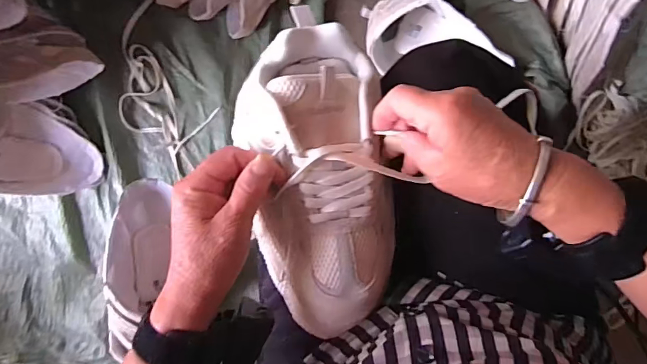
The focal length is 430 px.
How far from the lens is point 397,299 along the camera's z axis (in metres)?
0.376

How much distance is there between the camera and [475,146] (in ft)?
0.844

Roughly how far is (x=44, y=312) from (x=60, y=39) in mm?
510

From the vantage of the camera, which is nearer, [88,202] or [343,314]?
[343,314]

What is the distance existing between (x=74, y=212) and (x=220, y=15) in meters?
0.461

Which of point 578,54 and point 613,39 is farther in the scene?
point 578,54

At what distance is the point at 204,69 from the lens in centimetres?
79.8

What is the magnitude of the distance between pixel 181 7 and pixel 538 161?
708mm

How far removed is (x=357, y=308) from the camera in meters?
0.353

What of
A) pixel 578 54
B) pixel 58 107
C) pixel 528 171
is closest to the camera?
pixel 528 171

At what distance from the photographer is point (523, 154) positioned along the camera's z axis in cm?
25.3

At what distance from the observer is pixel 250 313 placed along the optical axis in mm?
348

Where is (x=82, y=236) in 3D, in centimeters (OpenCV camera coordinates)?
(-45.4, 10.4, 84.5)

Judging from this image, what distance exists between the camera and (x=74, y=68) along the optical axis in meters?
0.725

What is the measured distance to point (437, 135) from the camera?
27.0 centimetres

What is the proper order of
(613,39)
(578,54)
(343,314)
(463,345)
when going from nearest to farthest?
(463,345) → (343,314) → (613,39) → (578,54)

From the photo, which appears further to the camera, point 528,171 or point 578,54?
point 578,54

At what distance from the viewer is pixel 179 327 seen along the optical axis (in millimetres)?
300

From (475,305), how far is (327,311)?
0.405ft

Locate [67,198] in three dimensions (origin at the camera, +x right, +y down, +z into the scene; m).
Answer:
(-0.483, 0.031, 0.844)

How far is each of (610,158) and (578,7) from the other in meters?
0.246

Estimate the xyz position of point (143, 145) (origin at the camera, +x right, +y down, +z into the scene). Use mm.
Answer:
(-331, -68, 812)

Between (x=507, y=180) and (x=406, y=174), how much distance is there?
103mm
